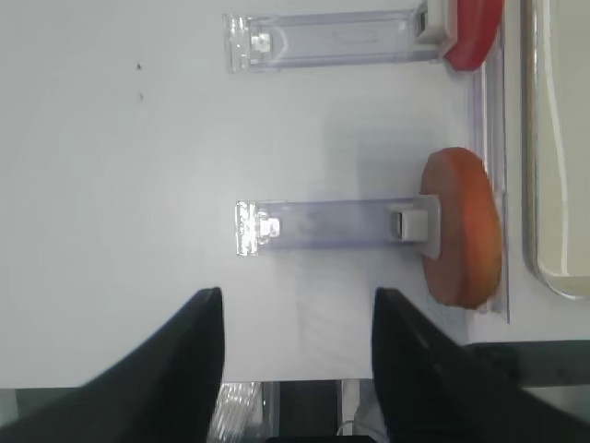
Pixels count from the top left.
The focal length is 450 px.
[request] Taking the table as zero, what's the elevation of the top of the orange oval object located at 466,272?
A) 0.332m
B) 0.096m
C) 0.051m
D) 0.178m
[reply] B)
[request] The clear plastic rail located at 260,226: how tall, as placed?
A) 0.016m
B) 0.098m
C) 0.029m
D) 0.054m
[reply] D)
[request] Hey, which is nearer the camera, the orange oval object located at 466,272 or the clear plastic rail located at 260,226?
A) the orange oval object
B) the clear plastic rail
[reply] A)
